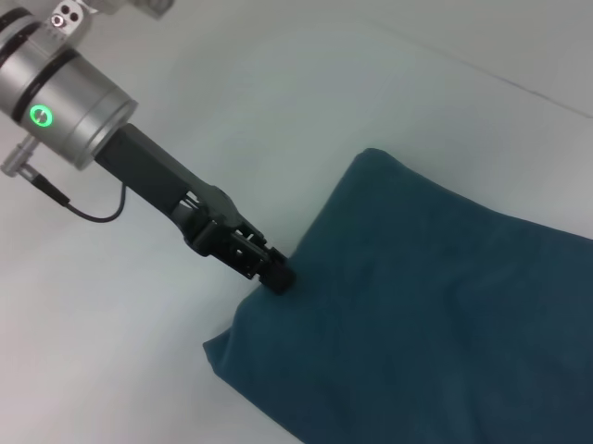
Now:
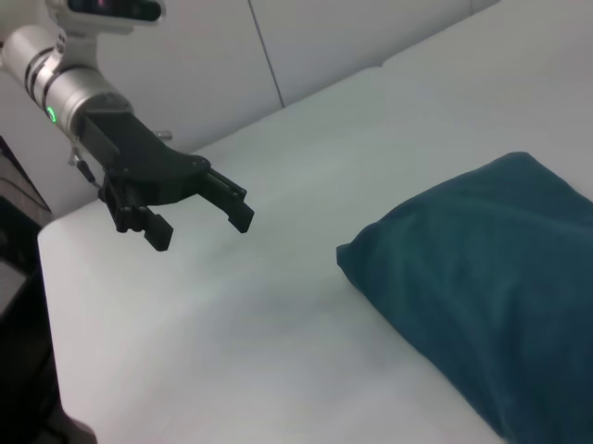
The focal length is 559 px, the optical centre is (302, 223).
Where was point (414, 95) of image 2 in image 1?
out of view
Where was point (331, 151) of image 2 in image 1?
[131, 61]
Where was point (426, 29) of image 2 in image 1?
out of view
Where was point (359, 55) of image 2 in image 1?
out of view
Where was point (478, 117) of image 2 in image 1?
[285, 14]
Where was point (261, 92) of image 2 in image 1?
out of view
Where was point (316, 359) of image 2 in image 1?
[137, 327]
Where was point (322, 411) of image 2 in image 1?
[148, 384]
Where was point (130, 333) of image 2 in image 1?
out of view
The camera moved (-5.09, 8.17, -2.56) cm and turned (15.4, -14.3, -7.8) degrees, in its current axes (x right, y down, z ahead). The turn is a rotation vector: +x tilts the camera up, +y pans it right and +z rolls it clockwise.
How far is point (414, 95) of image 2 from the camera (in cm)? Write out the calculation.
In image 1: out of view, so can't triangulate
Estimated depth ≈ 82.3 cm
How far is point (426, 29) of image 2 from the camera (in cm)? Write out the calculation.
In image 1: out of view, so can't triangulate
Estimated depth ≈ 101.4 cm
